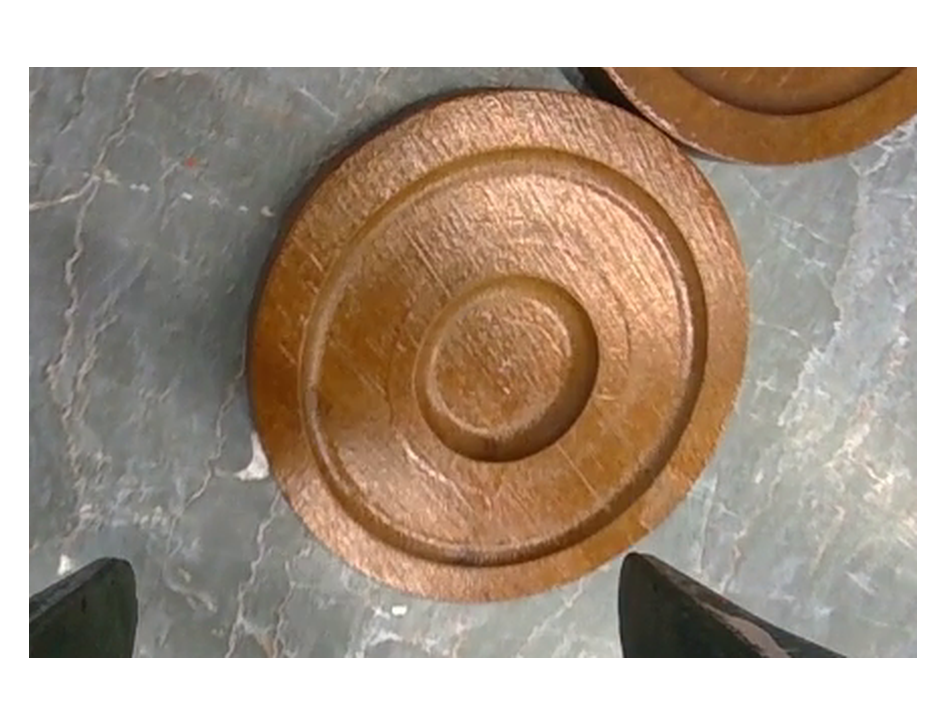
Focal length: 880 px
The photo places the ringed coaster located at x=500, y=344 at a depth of 18.6 centimetres.
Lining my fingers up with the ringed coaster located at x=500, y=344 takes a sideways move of 2.7 centimetres right.
